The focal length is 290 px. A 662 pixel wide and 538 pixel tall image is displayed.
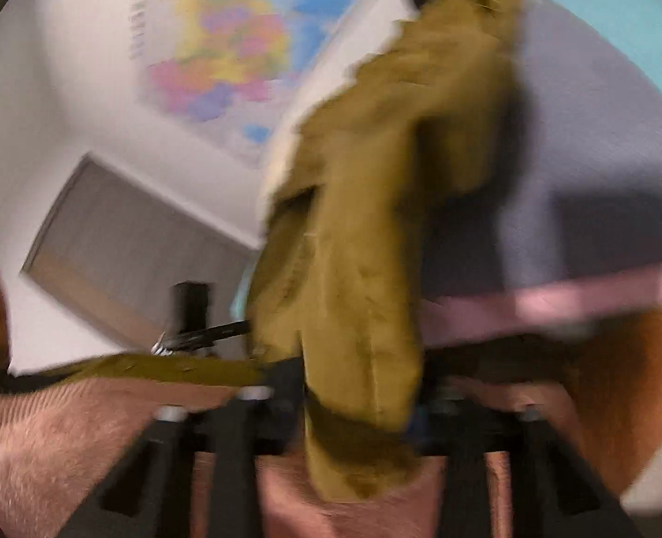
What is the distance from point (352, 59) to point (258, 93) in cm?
33.1

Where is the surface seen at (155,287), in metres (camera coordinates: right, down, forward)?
(-1.069, 0.110, 1.520)

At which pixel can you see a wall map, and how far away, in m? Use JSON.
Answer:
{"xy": [235, 37], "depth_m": 0.550}

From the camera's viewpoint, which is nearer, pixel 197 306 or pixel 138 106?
pixel 197 306

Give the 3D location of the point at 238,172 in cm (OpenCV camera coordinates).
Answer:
(-40.8, -42.5, 117.3)

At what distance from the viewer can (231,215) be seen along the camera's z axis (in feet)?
5.314

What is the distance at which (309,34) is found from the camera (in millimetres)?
506

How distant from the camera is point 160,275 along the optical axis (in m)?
1.543

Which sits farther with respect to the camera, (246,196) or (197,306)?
(246,196)

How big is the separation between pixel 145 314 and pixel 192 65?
4.566 feet

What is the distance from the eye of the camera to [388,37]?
452 mm

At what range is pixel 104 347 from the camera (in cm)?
130.9

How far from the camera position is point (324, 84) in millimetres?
638

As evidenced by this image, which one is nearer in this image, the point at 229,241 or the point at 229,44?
the point at 229,44

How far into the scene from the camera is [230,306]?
1.719 meters

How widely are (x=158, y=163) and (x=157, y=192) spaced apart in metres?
0.315

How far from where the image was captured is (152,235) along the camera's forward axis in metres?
1.551

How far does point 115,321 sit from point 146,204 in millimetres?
756

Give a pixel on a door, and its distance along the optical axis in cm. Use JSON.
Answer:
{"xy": [127, 246], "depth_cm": 147.0}

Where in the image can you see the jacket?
[384, 199]
